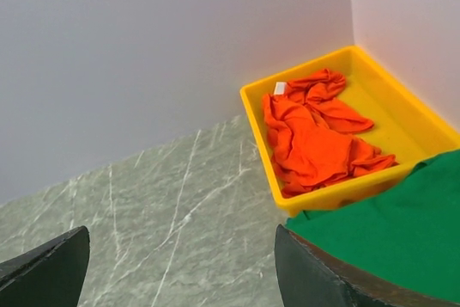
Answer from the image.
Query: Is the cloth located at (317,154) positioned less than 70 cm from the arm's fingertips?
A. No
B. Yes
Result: B. Yes
